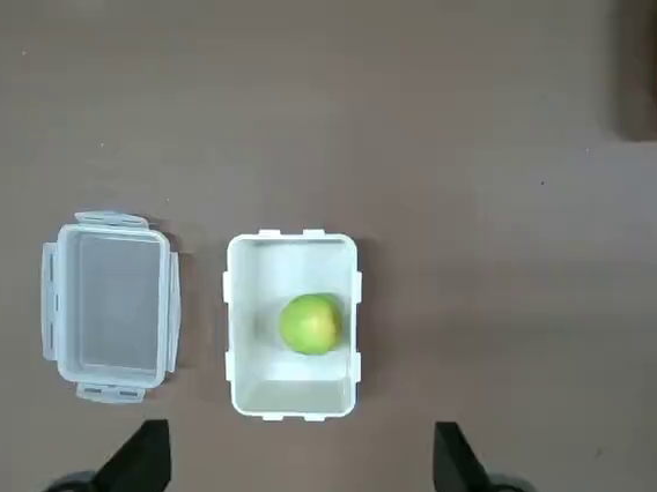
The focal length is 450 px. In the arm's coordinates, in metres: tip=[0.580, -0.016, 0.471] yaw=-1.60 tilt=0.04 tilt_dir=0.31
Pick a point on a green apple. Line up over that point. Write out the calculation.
Green apple: at (310, 322)
Spot straight below the gripper: (332, 289)
Error right in the picture ≈ -0.026 m
Error up in the picture ≈ -0.035 m
Picture right, in the arm's axes = (cos(yaw), sin(yaw)) = (cos(-1.60), sin(-1.60)) = (-0.029, -1.000)
Picture up, in the arm's axes = (-sin(yaw), cos(yaw)) = (1.000, -0.029)
Move = error right × picture right + error up × picture up = -0.026 × (-0.029, -1.000) + (-0.035) × (1.000, -0.029) = (-0.034, 0.027) m
Target = tip + move = (0.580, -0.016) + (-0.034, 0.027) = (0.546, 0.011) m
Length of the move = √((-0.034)² + 0.027²) = 0.043 m
Lined up before moving (within 0.02 m)? 0.043 ≥ 0.02, so no
